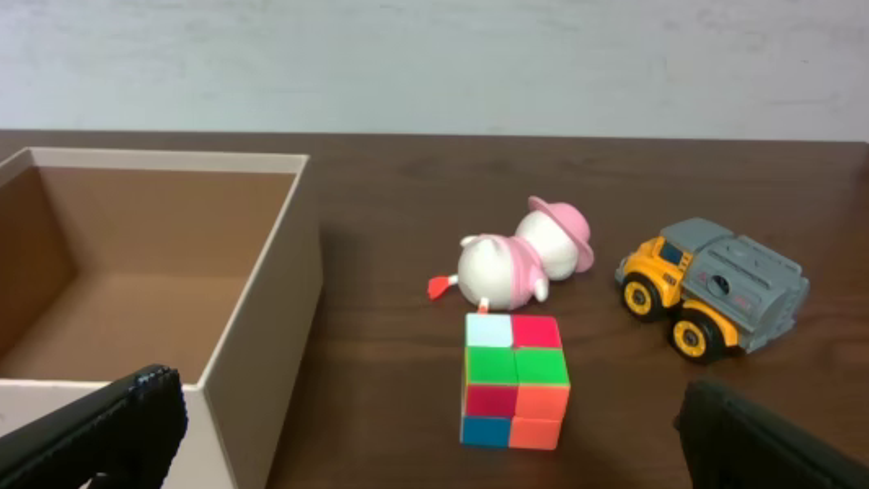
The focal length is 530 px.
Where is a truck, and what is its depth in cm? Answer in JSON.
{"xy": [701, 274], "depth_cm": 31.7}
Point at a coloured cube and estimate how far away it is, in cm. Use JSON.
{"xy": [517, 377], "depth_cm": 25.5}
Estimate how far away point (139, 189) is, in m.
0.34
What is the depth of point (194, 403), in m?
0.18
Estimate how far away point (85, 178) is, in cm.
33.9
